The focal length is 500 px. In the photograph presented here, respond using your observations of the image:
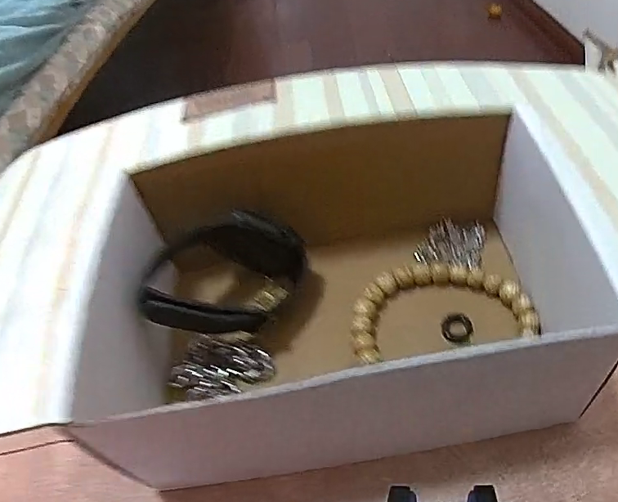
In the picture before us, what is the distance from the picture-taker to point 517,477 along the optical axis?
160 mm

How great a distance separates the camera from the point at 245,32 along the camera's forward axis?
1.663m

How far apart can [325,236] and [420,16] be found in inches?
62.12

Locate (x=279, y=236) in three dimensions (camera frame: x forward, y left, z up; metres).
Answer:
(0.222, 0.013, 0.007)

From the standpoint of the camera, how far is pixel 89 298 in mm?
167

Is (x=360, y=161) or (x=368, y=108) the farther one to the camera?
(x=368, y=108)

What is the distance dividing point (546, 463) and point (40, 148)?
1.520ft

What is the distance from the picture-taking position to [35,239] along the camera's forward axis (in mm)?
319

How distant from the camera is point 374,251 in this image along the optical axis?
0.245 meters

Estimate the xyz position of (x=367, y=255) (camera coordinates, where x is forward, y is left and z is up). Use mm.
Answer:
(244, -28, -2)

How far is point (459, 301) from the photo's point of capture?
0.216 metres

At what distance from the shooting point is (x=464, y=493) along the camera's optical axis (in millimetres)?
160

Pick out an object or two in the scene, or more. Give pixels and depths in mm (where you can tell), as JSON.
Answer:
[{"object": "black band", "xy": [226, 285]}, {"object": "bead bracelet", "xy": [447, 306]}, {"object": "box", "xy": [353, 420], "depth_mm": 145}]

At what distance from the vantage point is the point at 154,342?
21.0 centimetres

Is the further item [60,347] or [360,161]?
[60,347]

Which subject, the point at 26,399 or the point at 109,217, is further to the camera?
the point at 26,399

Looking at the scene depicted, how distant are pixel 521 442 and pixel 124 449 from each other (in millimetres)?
146

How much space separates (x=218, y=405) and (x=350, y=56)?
4.622ft
